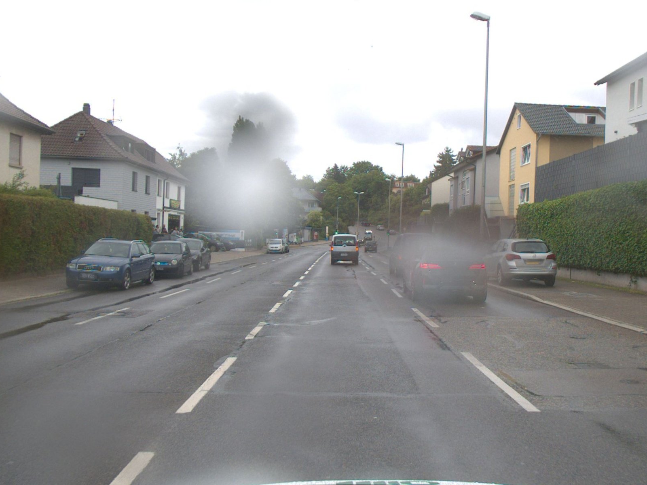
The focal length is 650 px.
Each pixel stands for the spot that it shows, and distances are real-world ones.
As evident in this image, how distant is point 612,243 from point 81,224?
19043 mm

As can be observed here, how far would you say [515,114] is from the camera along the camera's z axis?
5150 centimetres

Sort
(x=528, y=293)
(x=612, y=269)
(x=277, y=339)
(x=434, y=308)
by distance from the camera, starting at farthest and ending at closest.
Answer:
(x=612, y=269)
(x=528, y=293)
(x=434, y=308)
(x=277, y=339)

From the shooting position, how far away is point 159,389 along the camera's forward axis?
22.2 feet

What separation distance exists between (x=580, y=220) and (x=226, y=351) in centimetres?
1749

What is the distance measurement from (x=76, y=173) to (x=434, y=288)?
3977 cm

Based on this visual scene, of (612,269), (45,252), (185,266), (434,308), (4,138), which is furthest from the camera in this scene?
(4,138)

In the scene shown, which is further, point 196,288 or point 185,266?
point 185,266

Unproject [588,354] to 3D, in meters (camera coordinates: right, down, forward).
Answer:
(3.63, 1.46, 8.78)

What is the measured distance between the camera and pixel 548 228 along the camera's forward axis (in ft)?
86.8

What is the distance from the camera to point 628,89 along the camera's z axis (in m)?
30.9

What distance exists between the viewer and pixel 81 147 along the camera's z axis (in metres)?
49.4

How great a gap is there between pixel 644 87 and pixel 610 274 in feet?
40.7

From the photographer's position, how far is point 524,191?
4947 centimetres

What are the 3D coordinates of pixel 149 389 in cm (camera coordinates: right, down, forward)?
(-179, 145, 682)

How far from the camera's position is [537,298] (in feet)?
55.0

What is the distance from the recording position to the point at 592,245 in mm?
21795

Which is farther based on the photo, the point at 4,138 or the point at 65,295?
the point at 4,138

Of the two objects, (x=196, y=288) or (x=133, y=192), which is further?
(x=133, y=192)

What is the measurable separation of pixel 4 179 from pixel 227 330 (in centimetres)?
2480

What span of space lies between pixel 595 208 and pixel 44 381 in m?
19.0

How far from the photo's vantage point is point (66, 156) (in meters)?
48.5

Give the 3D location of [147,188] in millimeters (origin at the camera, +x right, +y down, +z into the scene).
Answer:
(-14777, -4297, 55675)
